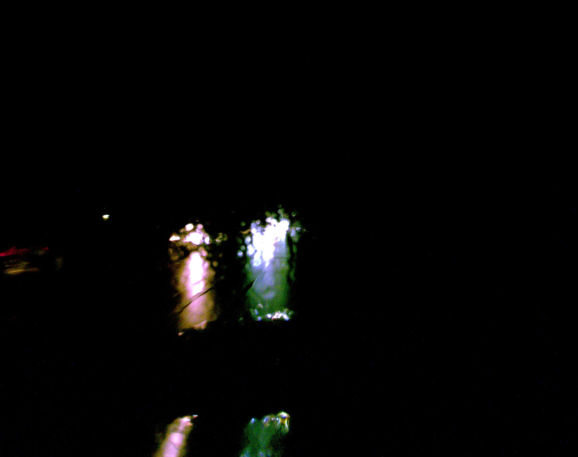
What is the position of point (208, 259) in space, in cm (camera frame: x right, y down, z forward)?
(-371, 142, 1084)

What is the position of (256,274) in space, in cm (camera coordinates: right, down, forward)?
(-103, 146, 748)

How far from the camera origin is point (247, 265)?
9.17 metres

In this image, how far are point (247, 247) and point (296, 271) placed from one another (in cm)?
990

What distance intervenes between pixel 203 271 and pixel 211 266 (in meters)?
0.89

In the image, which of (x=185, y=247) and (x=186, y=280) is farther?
(x=185, y=247)

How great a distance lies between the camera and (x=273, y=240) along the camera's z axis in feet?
82.9

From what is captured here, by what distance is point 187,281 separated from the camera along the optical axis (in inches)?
265

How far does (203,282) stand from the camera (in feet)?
21.8

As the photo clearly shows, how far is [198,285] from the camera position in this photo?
6.43 meters

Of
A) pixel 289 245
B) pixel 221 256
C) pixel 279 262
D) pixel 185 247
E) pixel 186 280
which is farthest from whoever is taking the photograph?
pixel 289 245

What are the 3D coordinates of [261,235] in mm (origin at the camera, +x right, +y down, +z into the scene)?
(-3431, 848, 28549)

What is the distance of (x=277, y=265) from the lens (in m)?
9.06

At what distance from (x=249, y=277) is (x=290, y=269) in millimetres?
1708

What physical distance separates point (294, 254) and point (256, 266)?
3.88 meters

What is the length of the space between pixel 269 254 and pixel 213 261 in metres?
3.33

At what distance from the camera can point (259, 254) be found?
1318 cm

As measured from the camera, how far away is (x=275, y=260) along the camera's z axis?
34.2 ft

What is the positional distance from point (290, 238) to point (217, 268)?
19.7m

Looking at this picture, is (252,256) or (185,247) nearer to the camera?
(252,256)

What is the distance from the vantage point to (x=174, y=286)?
6042 millimetres

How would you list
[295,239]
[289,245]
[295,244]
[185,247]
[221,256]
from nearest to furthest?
[221,256] → [185,247] → [289,245] → [295,244] → [295,239]
